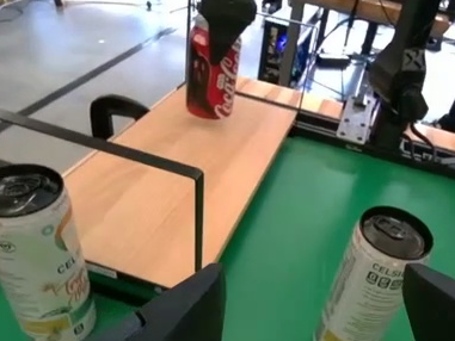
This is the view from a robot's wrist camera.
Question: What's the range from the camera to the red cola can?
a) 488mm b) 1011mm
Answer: a

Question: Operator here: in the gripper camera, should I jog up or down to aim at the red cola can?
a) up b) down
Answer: a

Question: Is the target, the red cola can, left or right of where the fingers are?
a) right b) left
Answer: b

